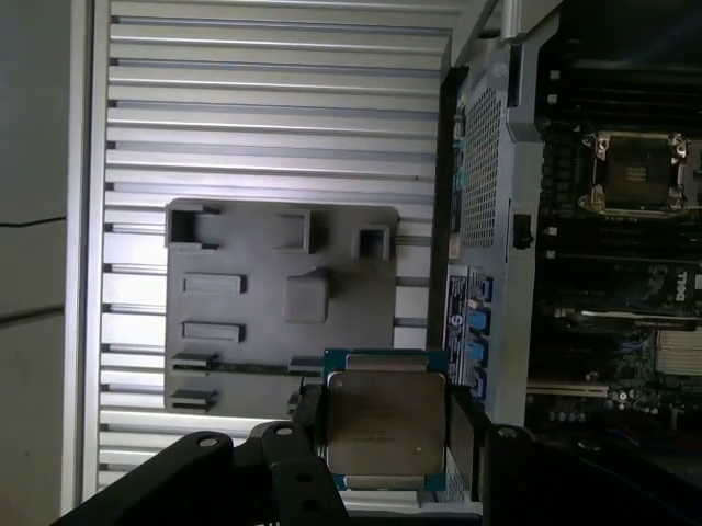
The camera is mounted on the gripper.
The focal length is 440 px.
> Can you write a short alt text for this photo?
A robot gripper holds a computer processor over a ridged metallic surface, beside an open computer with an empty-looking socket.
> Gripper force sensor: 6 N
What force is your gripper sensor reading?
It reads 6 N.
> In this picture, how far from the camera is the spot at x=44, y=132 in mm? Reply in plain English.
I'd estimate 1258 mm.
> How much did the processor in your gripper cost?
I can't tell its price from a photo.
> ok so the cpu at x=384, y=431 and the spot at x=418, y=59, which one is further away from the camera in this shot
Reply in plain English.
The spot at x=418, y=59, I'd say.
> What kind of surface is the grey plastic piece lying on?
It is lying on a silvery surface with long parallel ridges and slots.
